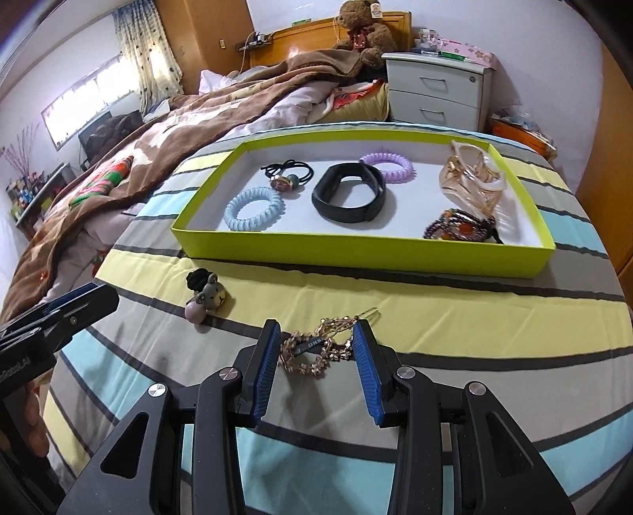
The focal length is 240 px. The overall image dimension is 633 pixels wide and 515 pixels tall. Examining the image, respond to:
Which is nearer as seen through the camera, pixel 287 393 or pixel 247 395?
pixel 247 395

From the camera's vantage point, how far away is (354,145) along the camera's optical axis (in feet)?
0.75

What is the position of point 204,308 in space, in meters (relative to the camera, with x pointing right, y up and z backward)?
(-0.072, -0.028, -0.147)

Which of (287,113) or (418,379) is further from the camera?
(287,113)

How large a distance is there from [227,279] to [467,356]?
0.532ft

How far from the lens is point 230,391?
71 millimetres

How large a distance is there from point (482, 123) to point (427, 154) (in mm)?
858

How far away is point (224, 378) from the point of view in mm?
74

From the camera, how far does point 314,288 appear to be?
0.15m

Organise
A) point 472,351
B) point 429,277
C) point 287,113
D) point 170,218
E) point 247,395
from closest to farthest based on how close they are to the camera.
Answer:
1. point 247,395
2. point 472,351
3. point 429,277
4. point 170,218
5. point 287,113

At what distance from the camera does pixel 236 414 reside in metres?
0.06

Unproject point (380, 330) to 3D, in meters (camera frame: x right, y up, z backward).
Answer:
(0.036, -0.035, -0.127)

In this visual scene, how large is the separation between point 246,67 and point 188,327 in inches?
89.83

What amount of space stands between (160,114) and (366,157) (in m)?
2.51

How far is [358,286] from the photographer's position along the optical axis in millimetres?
147

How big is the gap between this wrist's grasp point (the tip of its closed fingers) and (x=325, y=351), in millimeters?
11

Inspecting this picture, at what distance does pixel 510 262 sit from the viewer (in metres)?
0.11

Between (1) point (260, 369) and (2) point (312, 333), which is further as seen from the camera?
(2) point (312, 333)

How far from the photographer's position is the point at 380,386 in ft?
0.23

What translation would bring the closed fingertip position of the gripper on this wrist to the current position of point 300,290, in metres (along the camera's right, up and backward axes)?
(-0.010, 0.021, -0.023)

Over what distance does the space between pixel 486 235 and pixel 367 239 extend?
92mm

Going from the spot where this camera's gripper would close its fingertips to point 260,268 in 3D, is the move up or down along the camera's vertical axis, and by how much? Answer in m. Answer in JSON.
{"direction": "up", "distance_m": 0.035}

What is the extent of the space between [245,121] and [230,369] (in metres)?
0.69

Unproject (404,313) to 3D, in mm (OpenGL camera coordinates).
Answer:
(51, -27, -130)

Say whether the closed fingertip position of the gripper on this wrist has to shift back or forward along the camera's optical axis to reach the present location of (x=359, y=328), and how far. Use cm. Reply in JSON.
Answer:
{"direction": "back", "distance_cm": 2.1}

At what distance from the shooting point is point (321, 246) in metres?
0.14

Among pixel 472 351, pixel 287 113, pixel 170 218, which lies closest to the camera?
pixel 472 351
